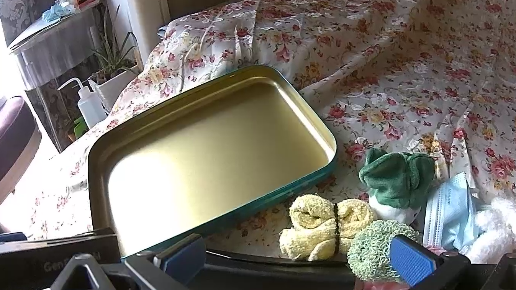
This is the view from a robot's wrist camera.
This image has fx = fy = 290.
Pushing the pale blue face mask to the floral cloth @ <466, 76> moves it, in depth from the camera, farther
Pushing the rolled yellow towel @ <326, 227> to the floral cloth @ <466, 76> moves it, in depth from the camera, farther
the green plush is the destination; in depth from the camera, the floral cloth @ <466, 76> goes closer
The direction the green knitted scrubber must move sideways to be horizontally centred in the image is left.
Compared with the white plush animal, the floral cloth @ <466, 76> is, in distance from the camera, farther.
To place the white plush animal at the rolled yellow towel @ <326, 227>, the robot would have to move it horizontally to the left in the image.
